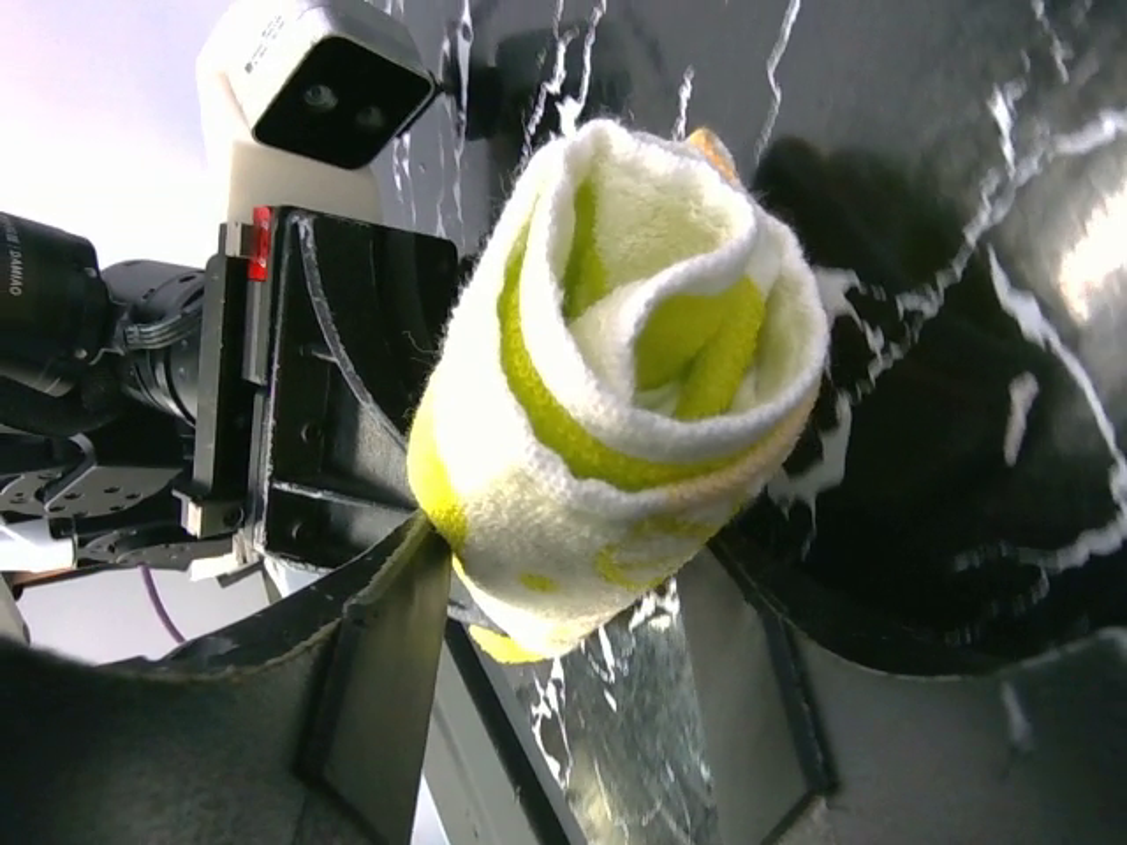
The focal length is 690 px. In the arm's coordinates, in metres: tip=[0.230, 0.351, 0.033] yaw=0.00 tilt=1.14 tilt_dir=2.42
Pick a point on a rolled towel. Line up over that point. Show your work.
Rolled towel: at (617, 388)
Spot straight below the gripper: (655, 499)
Gap right in the image ≈ 0.056 m (as if seen from straight overhead; perspective puts the point's pixel left of the landing spot)
Gap up in the image ≈ 0.039 m
Image right, in the arm's axes = (cos(yaw), sin(yaw)) = (cos(0.00), sin(0.00)) = (1.000, 0.000)
Image up, in the arm's axes = (-sin(yaw), cos(yaw)) = (0.000, 1.000)
Move = gap right × image right + gap up × image up = 0.056 × (1.000, 0.000) + 0.039 × (0.000, 1.000) = (0.056, 0.039) m
New position = tip + move = (0.230, 0.351) + (0.056, 0.039) = (0.286, 0.390) m
Length of the move = √(0.056² + 0.039²) = 0.068 m
Already lined up (within 0.02 m)? 0.068 ≥ 0.02, so no
